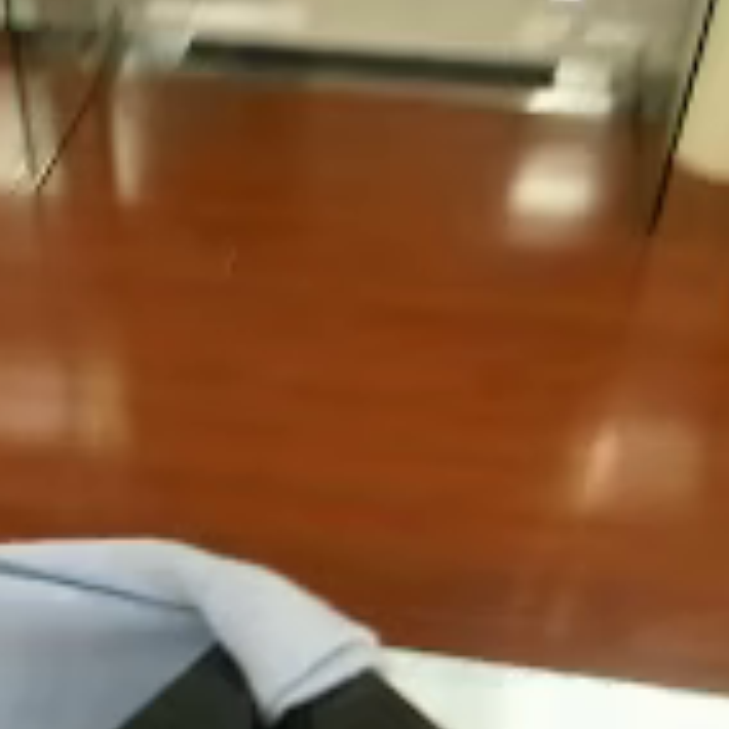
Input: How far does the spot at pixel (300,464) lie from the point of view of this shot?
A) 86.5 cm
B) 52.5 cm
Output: A
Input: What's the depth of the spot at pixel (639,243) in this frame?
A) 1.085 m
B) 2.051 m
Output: A
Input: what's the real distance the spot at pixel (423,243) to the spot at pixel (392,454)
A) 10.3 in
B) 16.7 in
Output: A
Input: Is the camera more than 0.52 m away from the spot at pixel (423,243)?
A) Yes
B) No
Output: A
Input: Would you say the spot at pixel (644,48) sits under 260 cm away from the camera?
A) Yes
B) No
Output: A
